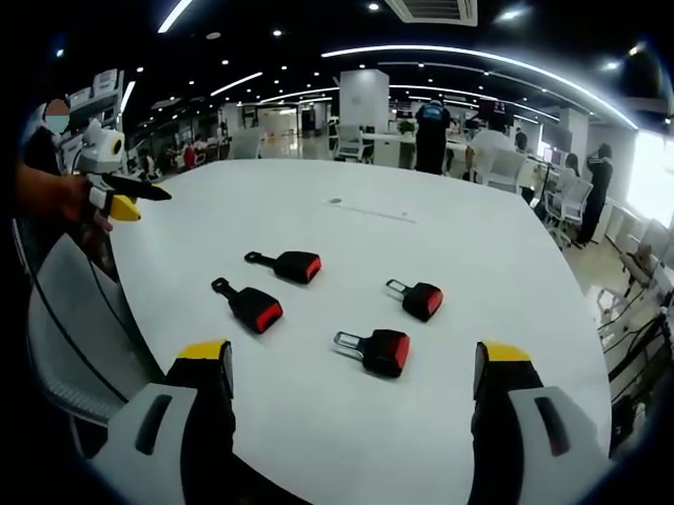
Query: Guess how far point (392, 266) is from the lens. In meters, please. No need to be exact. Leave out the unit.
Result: 0.42
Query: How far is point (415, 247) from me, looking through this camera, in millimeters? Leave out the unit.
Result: 476
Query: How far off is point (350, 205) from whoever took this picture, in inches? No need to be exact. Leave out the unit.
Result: 27
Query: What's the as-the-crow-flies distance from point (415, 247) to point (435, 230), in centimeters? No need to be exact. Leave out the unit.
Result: 12
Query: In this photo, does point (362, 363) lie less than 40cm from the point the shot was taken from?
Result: Yes.
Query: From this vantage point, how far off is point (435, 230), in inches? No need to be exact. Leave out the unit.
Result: 22
